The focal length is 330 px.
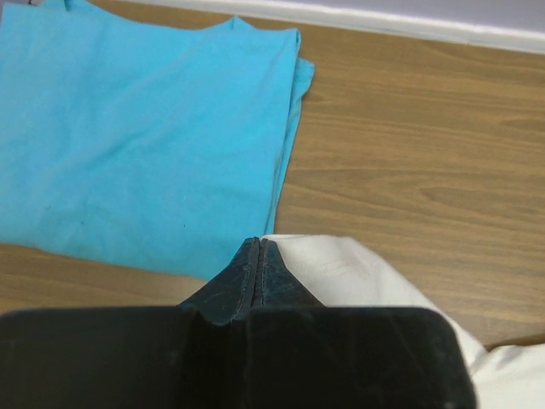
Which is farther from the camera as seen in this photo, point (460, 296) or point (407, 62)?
point (407, 62)

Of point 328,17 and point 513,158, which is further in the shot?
point 328,17

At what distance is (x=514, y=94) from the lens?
0.276 meters

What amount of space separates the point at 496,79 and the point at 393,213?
15.0 cm

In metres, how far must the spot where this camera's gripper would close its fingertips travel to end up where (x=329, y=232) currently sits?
0.115

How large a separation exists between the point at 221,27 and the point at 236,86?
0.066 meters

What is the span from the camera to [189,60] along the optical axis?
27.6cm

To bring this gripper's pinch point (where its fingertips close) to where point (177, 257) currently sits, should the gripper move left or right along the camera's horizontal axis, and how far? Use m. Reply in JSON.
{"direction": "left", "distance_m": 0.063}

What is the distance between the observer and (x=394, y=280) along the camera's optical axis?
0.776 feet

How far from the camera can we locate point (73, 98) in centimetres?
26.5

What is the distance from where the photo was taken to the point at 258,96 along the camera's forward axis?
0.853 feet

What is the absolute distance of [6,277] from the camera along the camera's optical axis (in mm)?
252

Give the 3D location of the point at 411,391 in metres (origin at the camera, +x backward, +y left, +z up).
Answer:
(-0.030, -0.013, -0.017)

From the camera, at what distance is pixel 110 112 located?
265mm

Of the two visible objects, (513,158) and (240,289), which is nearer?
(240,289)

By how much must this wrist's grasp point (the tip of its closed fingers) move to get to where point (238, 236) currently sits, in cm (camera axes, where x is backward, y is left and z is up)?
(-8.6, 2.0, -0.3)

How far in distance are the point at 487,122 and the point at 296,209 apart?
173 mm

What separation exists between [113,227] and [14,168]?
90 mm

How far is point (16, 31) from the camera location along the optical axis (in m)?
0.277

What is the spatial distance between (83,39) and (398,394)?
0.344 meters

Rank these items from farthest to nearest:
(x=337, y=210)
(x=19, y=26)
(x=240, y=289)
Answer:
(x=19, y=26), (x=337, y=210), (x=240, y=289)

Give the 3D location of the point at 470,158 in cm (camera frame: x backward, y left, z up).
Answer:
(-26.4, -15.6, 4.0)

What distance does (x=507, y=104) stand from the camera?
0.274 meters

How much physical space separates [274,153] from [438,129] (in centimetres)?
13.8

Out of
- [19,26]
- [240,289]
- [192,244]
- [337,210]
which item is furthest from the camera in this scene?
[19,26]

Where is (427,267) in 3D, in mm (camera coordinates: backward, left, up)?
(-246, -114, -43)

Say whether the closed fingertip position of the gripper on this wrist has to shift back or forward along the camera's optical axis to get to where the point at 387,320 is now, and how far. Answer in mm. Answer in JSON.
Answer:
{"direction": "back", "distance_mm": 116}
